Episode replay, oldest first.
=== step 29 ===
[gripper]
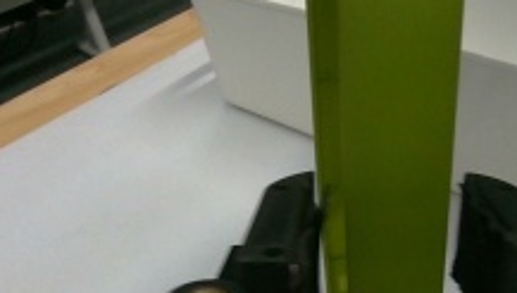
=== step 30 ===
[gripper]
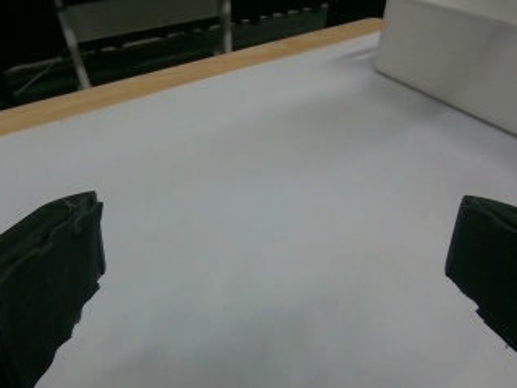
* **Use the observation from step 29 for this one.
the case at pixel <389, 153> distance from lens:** 2.5 inches.
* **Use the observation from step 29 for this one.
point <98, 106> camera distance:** 16.7 inches.
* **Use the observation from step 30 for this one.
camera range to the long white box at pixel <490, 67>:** 13.6 inches.
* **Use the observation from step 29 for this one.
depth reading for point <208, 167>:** 13.5 inches.
